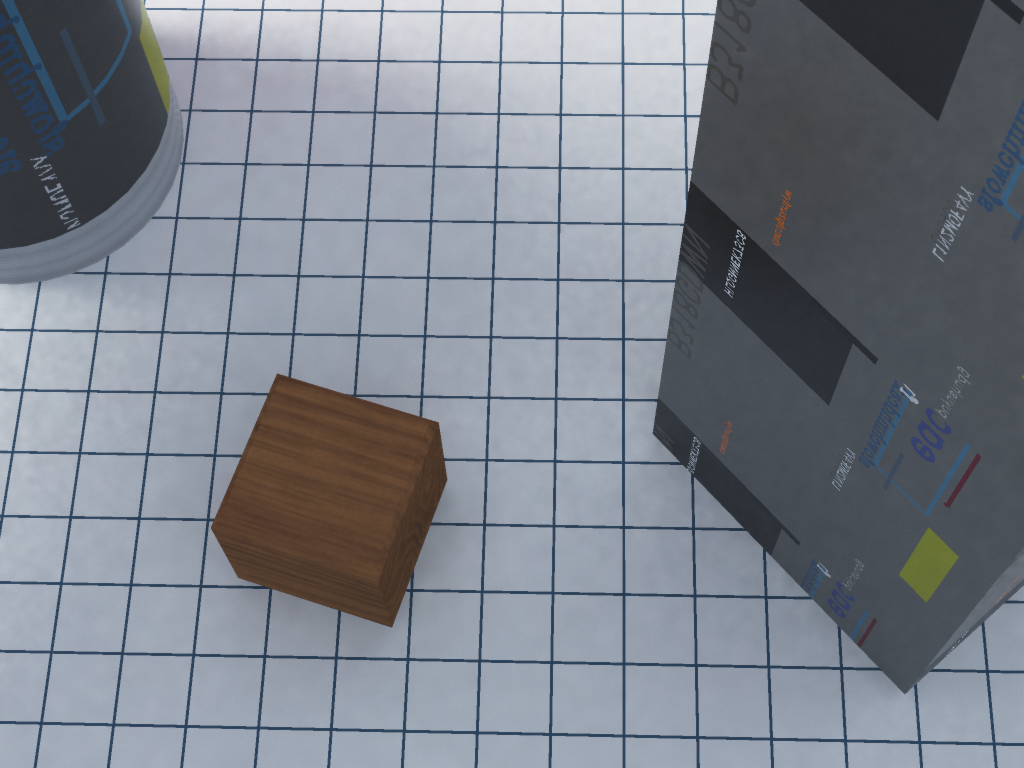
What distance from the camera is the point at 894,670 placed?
1.003 ft

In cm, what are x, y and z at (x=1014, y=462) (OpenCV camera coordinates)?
(6.6, 1.0, 21.9)

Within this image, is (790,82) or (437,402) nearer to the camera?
(790,82)

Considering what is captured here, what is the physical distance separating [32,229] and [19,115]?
0.119 feet

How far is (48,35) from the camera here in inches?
11.43

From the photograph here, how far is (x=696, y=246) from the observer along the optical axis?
0.257 m

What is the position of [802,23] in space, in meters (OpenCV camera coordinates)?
(0.034, -0.042, 0.193)

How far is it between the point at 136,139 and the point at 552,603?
0.124 metres

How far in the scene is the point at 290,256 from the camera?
1.152ft

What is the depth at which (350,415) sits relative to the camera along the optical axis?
301 millimetres

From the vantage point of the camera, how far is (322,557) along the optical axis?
0.291 meters

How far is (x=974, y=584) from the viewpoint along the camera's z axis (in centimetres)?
25.3

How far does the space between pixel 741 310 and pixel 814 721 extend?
0.091 m

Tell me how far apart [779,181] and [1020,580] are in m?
0.110

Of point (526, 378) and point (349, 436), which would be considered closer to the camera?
point (349, 436)

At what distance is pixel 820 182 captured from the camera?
0.214 meters

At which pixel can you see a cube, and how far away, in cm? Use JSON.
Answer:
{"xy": [332, 499], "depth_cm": 29.5}

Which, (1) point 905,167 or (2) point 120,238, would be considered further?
(2) point 120,238
